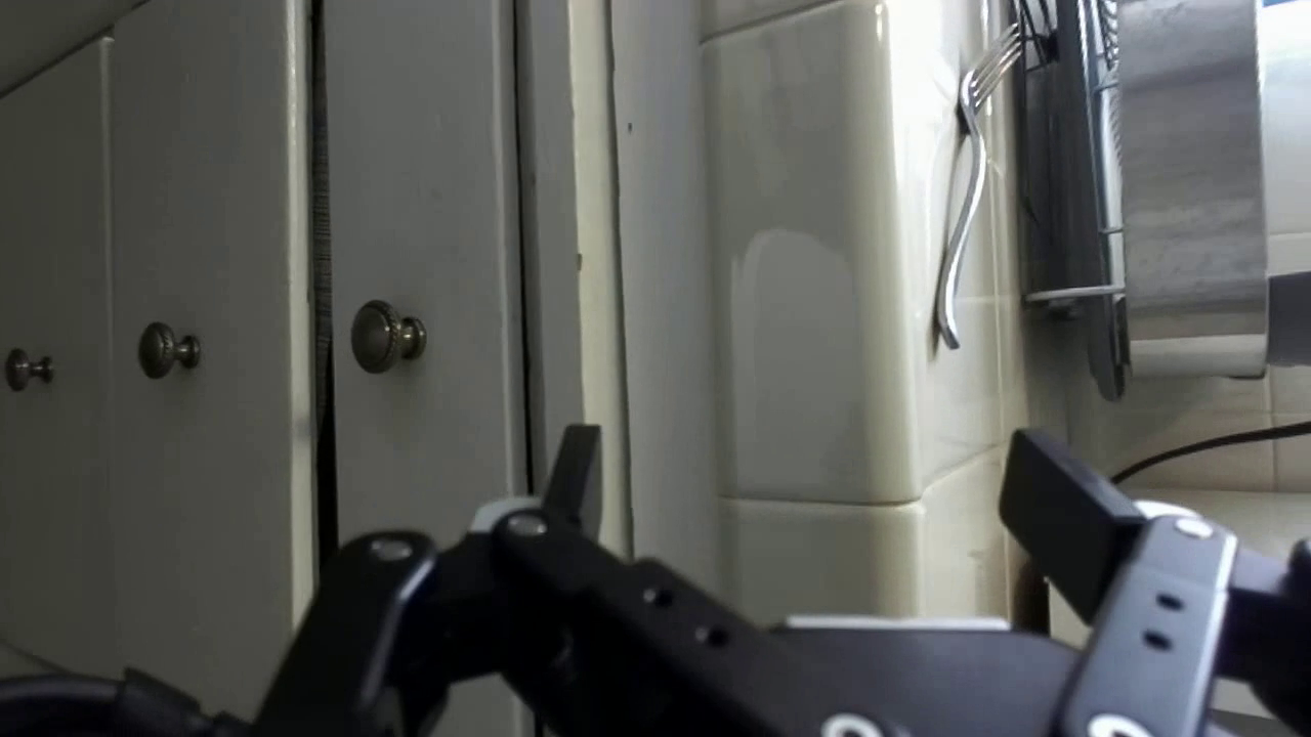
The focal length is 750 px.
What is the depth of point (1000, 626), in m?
0.098
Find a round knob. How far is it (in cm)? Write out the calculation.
Location: (389, 336)
Edge pixels: (351, 347), (417, 319)
Apparent span = √((417 − 351)² + (347 − 319)²) = 72 px
Real span ≈ 2.8 cm
Depth = focal length × real span ÷ apparent span = 750 × 2.8 ÷ 72 = 29.2 cm
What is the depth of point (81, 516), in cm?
47.0
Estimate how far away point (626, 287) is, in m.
0.278
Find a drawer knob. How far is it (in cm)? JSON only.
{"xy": [20, 370], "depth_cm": 50.5}
